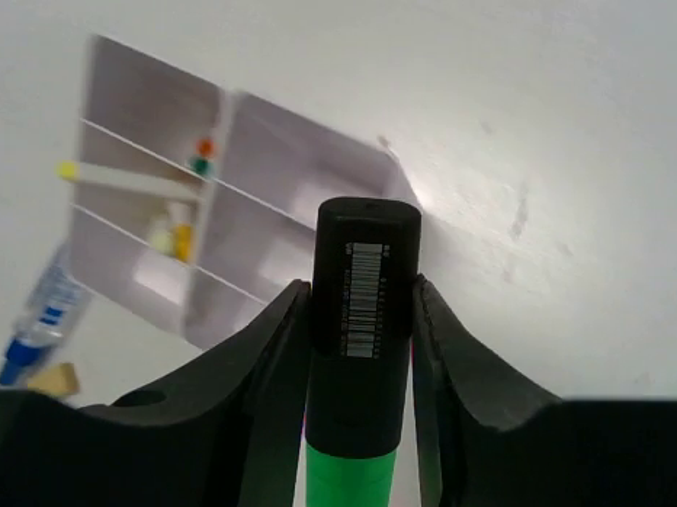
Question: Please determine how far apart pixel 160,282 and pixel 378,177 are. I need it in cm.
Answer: approx 21.6 centimeters

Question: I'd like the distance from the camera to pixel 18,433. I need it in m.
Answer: 0.035 meters from the camera.

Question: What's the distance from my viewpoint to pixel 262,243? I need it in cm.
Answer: It's roughly 38.3 centimeters from the lens.

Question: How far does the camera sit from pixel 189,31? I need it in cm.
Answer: The depth is 46.3 centimeters.

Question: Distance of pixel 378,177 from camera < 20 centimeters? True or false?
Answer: False.

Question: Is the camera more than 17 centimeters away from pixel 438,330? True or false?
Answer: False.

